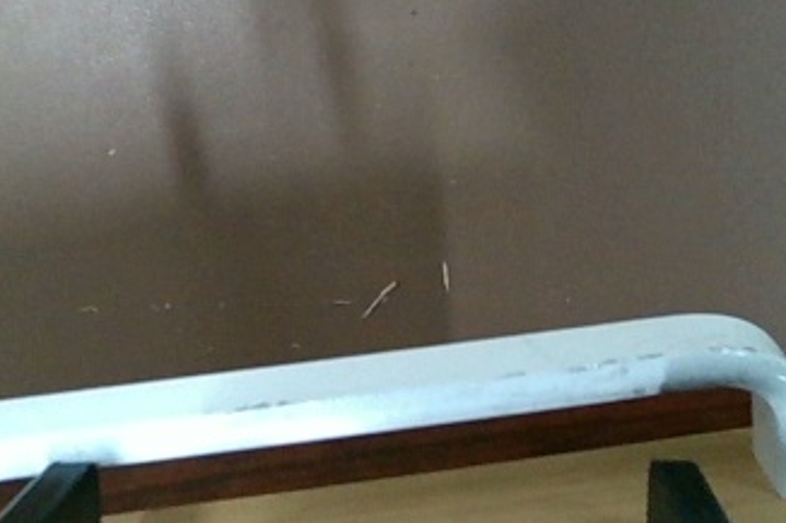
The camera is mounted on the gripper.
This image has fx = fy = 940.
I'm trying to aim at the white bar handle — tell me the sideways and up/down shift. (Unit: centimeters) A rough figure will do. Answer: Left: 3 cm, up: 2 cm
